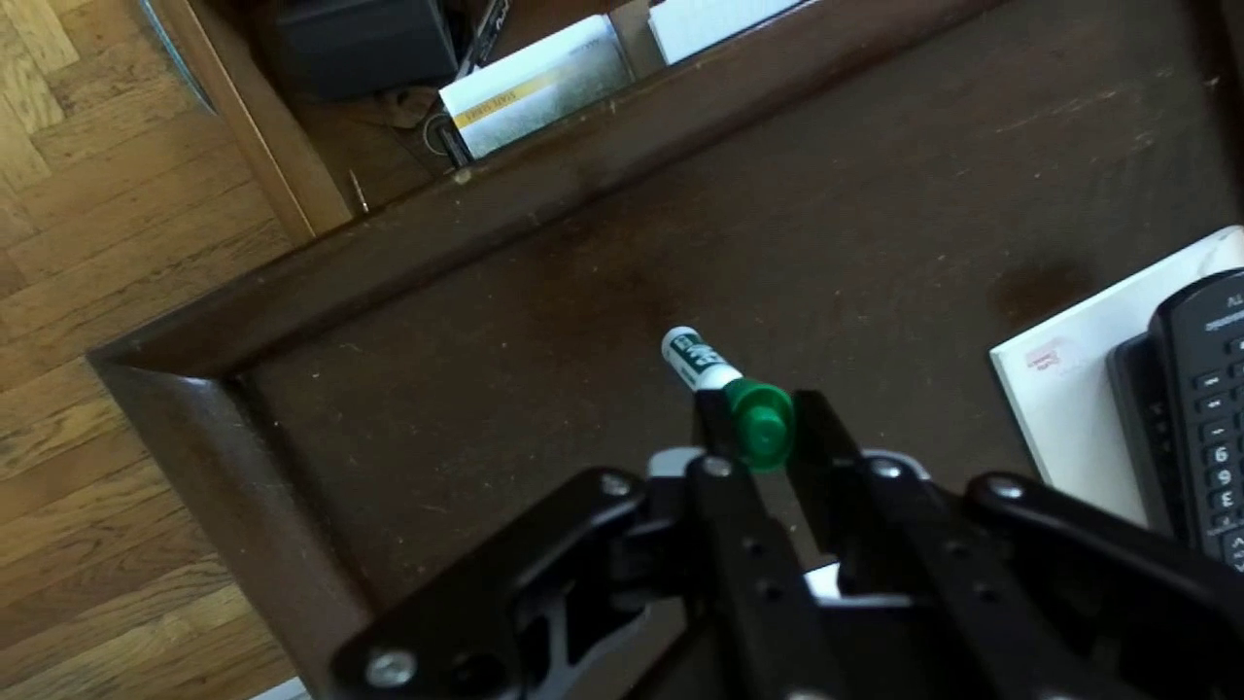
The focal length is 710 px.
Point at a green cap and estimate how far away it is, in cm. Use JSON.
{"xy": [762, 406], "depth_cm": 16.3}
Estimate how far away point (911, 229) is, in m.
0.315
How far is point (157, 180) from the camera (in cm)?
91.5
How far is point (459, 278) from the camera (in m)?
0.304
